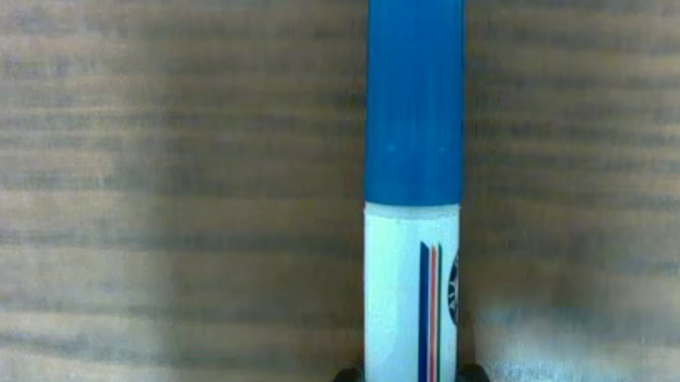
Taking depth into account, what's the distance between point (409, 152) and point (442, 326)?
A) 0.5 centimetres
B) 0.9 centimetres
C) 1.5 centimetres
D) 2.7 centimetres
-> D) 2.7 centimetres
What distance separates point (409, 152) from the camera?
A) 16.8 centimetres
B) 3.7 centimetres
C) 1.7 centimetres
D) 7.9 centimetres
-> D) 7.9 centimetres
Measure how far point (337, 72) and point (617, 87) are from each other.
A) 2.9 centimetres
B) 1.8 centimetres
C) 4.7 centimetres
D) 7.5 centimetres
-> C) 4.7 centimetres
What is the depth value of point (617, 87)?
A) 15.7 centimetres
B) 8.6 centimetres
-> B) 8.6 centimetres
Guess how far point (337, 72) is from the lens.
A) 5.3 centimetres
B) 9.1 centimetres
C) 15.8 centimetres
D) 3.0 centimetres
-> B) 9.1 centimetres
